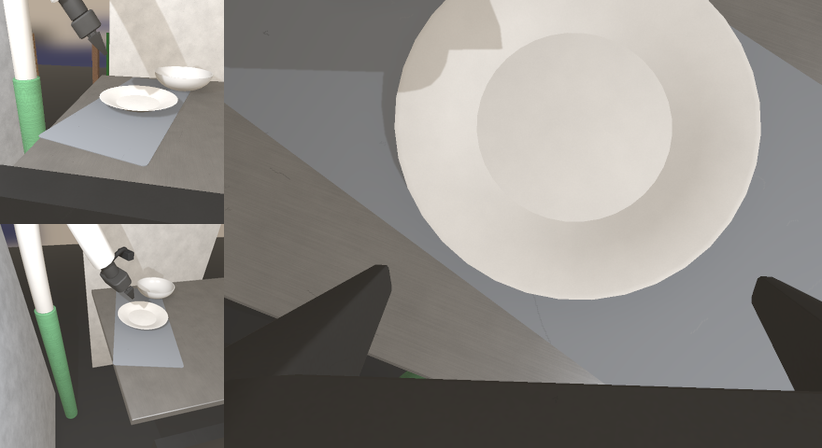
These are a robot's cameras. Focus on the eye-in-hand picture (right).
Operator: Given 53 centimetres, is pixel (x=447, y=258) nearer the camera than that?
Robot: yes
Operator: Distance of the plate @ (x=577, y=138) from the lens?
Robot: 25.5 centimetres
Operator: I'd like the distance from the camera to pixel (x=236, y=304).
Robot: 113.5 centimetres
Operator: What's the range from the camera to pixel (x=416, y=151)?
Robot: 24.2 centimetres
Operator: So how far away from us is pixel (x=746, y=215) in this picture?
Robot: 25.1 centimetres
